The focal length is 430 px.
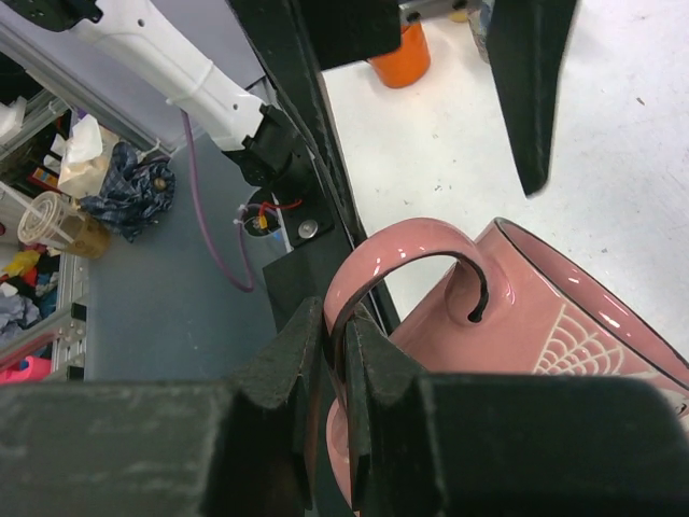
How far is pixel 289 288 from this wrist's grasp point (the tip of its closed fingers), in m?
0.432

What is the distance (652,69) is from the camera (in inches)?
18.55

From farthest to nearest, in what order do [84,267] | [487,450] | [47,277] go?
[47,277], [84,267], [487,450]

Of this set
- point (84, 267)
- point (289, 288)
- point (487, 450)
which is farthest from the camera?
point (84, 267)

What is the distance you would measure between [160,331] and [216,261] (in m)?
0.142

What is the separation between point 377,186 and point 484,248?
456 mm

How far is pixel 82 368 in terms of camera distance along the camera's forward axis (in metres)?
0.713

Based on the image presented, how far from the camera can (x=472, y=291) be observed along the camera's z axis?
128mm

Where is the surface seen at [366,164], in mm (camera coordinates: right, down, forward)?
(35, -132, 605)

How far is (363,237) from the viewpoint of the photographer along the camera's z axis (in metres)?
0.542

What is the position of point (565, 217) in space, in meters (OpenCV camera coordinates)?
(0.239, -0.043, 0.451)

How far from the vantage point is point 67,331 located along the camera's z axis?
75.6 centimetres

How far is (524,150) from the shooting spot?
5.99 inches

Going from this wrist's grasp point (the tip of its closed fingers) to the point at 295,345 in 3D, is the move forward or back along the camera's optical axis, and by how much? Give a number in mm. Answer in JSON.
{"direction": "back", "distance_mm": 49}

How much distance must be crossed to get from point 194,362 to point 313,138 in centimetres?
53.8

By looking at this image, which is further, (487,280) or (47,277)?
(47,277)

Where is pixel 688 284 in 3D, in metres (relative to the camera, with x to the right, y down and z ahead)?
(0.313, 0.025, 0.378)

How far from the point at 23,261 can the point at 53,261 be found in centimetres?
15.1

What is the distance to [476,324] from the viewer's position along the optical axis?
0.125m

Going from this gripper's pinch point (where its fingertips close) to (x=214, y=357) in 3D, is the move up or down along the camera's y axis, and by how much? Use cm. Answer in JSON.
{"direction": "down", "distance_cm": 12.1}

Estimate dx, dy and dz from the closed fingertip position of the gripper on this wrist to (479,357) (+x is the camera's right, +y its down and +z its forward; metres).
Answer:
(0.043, 0.010, -0.026)

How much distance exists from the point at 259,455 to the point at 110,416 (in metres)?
0.020

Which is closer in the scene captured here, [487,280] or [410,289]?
[487,280]

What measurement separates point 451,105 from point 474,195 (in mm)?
151

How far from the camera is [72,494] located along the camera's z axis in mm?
29

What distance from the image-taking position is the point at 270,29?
0.431 feet

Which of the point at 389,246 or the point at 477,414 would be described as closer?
the point at 477,414
